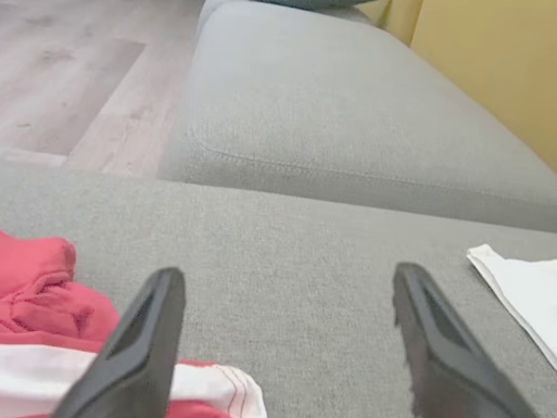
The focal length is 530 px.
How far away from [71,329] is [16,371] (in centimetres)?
3.1

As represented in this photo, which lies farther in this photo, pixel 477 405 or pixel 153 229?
pixel 153 229

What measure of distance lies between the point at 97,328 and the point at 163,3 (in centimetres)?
328.6

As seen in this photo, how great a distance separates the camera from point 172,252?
344 millimetres

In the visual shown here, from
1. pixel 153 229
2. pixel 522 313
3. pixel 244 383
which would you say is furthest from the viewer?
pixel 153 229

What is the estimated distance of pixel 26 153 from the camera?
1.229 metres

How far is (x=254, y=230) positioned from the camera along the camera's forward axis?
1.275ft

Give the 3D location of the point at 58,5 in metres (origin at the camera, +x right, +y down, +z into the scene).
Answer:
(-1.076, -0.993, 2.640)

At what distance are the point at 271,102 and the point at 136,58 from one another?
154.1 cm

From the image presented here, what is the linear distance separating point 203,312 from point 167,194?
158 mm

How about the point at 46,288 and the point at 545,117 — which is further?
the point at 545,117

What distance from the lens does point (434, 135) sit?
2.381ft

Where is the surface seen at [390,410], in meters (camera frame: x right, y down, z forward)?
(0.055, 0.099, 0.253)

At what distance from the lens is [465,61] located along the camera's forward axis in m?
1.218

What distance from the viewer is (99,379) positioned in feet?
0.249

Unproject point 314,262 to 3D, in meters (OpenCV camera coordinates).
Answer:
(0.025, 0.036, 0.359)

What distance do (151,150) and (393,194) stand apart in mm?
879

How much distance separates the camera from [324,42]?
114.3cm

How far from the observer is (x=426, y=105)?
85.2 centimetres

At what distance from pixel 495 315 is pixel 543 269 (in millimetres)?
76

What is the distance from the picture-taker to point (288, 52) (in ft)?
3.212

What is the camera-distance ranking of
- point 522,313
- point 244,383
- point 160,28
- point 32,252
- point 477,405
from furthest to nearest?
point 160,28, point 522,313, point 32,252, point 244,383, point 477,405
